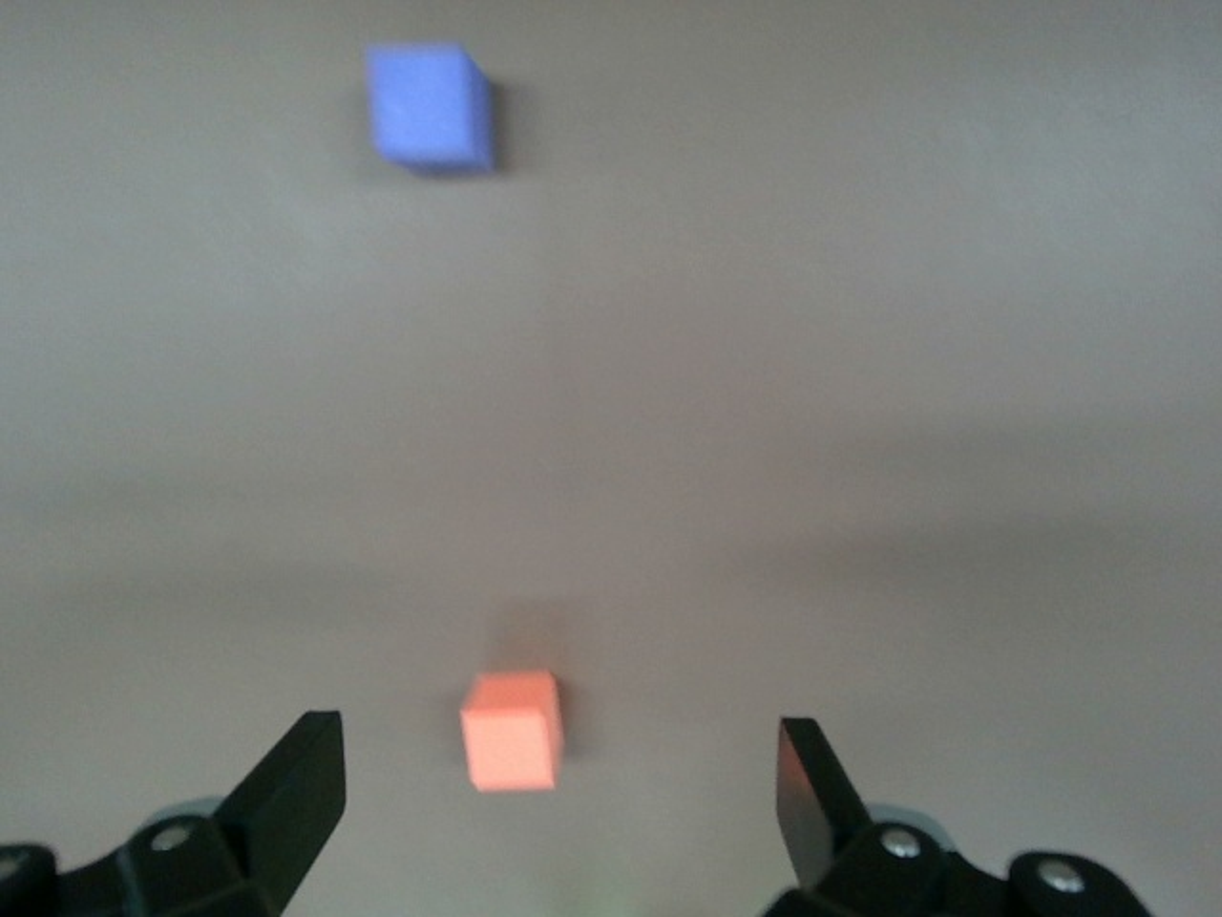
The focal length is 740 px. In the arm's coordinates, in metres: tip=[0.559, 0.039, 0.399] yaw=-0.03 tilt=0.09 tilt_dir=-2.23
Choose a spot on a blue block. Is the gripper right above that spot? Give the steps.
Blue block: pixel (430, 96)
Where the gripper would land: (625, 439)
Offset right in the picture ≈ -0.117 m
Offset up in the picture ≈ 0.225 m
Picture right, in the arm's axes = (cos(yaw), sin(yaw)) = (cos(-0.03), sin(-0.03)) = (1.000, -0.030)
Picture up, in the arm's axes = (-sin(yaw), cos(yaw)) = (0.030, 1.000)
Move = offset right × picture right + offset up × picture up = -0.117 × (1.000, -0.030) + 0.225 × (0.030, 1.000) = (-0.110, 0.229) m
New position = tip + move = (0.559, 0.039) + (-0.110, 0.229) = (0.449, 0.268) m
Length of the move = √((-0.110)² + 0.229²) = 0.254 m
Lined up (within 0.02 m)? 0.254 ≥ 0.02, so no
